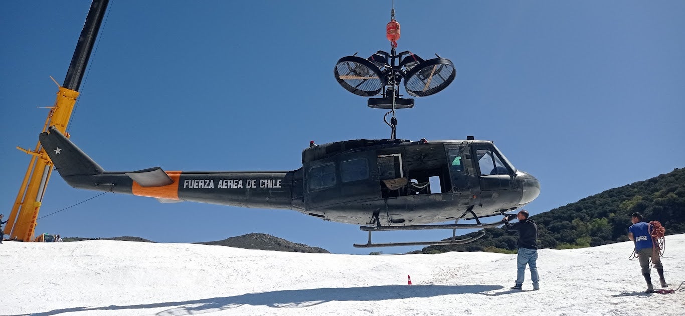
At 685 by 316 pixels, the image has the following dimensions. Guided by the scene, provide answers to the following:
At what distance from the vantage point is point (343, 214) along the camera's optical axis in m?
9.62

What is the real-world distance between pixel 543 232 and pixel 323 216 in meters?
28.8

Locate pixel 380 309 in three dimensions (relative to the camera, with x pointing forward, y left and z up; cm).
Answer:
(691, -60, -239)

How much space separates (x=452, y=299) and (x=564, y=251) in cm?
987

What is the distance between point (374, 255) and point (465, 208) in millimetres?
9155

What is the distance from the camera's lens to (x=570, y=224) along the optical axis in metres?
33.6

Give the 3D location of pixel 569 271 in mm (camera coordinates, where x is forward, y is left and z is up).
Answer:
(10766, -5574, -2796)

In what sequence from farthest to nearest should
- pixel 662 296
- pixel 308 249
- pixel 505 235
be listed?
1. pixel 505 235
2. pixel 308 249
3. pixel 662 296

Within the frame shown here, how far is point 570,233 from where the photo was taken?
1264 inches

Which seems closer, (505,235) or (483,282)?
(483,282)

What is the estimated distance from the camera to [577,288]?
26.3 feet

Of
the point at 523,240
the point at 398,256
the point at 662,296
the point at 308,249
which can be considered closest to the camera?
the point at 662,296

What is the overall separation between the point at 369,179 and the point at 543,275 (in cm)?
519

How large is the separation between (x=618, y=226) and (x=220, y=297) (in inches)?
1219

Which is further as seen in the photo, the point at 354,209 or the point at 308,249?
the point at 308,249

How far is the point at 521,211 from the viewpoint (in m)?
8.87

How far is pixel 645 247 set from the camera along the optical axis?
7.82 metres

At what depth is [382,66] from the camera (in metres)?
9.78

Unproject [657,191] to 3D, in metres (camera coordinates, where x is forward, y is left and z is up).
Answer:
(36.03, -25.87, -2.72)

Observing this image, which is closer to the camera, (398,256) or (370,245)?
(370,245)

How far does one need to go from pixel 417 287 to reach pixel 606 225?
28.7 meters

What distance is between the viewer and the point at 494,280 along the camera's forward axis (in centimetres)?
1034

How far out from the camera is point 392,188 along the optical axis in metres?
9.52
